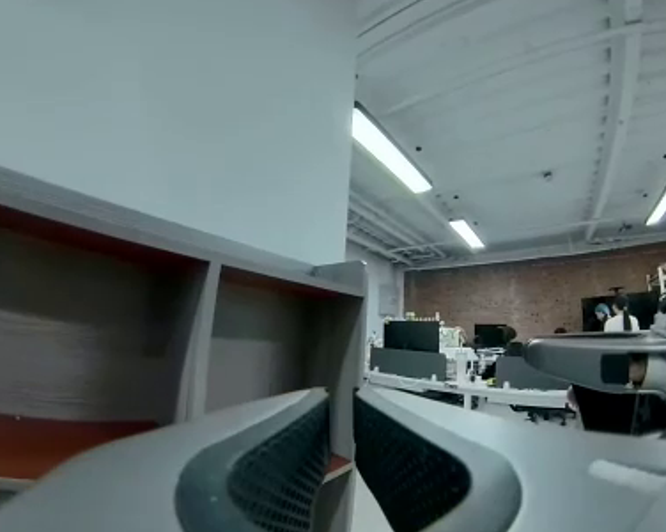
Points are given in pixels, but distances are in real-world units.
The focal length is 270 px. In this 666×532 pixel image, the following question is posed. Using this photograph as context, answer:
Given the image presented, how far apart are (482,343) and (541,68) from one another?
360.6 cm

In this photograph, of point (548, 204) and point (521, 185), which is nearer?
point (521, 185)

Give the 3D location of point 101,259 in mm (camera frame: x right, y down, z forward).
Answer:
(-272, -5, 259)

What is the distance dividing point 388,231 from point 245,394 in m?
4.200

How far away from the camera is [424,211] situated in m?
3.800

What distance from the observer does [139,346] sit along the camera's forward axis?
0.940ft

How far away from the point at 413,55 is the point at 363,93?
1.604 feet

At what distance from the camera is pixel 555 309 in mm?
4059

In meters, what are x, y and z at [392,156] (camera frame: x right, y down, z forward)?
(0.455, -0.839, 1.928)

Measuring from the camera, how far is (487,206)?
3470mm

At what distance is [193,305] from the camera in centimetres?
25.0

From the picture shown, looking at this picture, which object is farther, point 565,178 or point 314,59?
point 565,178

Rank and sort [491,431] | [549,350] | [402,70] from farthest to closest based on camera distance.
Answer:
[402,70] → [549,350] → [491,431]

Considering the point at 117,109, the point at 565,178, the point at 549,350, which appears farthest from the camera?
the point at 565,178

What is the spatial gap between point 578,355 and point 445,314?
5702mm

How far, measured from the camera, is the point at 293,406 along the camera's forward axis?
93 millimetres

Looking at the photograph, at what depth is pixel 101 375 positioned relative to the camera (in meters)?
0.247

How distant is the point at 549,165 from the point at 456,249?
2785 millimetres

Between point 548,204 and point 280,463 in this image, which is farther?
point 548,204

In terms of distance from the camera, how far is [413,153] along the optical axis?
2565 mm

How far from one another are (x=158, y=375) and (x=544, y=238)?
5.654m

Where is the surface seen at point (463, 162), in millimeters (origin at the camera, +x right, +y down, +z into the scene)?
(1406, -1118, 2588)

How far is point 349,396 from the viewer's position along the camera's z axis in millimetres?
405
